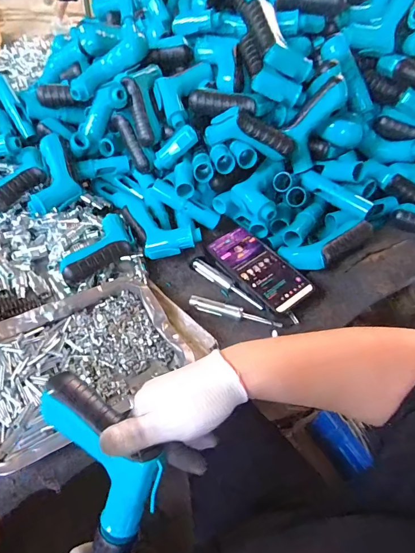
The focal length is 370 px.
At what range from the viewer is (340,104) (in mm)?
599

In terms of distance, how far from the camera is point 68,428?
0.885 feet

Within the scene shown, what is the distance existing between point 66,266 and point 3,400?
190mm

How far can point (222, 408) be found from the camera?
0.280 metres

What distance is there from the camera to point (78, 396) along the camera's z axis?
27.4 centimetres

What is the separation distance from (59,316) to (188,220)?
26.5 cm

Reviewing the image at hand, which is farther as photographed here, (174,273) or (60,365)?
(174,273)

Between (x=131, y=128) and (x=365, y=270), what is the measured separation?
0.445 meters

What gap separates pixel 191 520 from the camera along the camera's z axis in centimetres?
47.7

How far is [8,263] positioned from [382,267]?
1.846 ft

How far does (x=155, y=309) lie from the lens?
0.484 m

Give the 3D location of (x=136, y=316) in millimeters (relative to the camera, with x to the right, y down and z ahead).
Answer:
(-96, 54, 482)

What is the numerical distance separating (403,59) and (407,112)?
81 mm

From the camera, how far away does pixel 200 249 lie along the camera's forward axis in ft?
1.847

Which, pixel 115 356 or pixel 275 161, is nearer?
pixel 115 356

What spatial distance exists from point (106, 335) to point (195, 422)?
22.9cm

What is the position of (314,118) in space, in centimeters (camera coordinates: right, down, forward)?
(16.6, -24.5, 60.8)

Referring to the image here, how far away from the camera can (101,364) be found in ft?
1.466

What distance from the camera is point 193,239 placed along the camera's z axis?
1.813ft

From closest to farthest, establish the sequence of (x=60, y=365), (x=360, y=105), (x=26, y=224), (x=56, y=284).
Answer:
(x=60, y=365) → (x=56, y=284) → (x=26, y=224) → (x=360, y=105)

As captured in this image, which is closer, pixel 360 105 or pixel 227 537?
pixel 227 537

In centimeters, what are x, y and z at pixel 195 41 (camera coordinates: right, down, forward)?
(-2.5, -42.1, 70.1)

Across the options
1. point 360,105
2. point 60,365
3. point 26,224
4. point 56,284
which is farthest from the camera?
point 360,105
